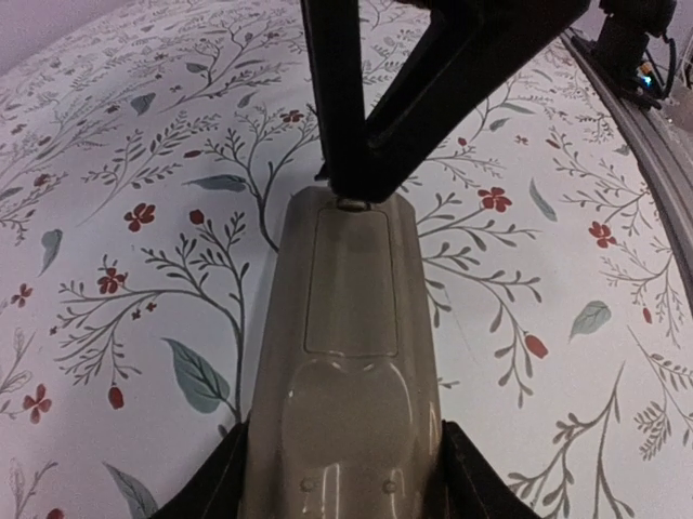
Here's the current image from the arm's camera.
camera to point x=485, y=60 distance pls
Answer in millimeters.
72 millimeters
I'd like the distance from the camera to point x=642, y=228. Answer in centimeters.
16.6 centimeters
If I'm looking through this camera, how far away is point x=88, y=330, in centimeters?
11.5 centimeters
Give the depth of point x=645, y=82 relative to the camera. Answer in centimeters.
31.6 centimeters
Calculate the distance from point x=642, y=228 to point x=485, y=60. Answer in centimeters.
17.2 centimeters
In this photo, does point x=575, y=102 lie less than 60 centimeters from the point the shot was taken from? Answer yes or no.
yes
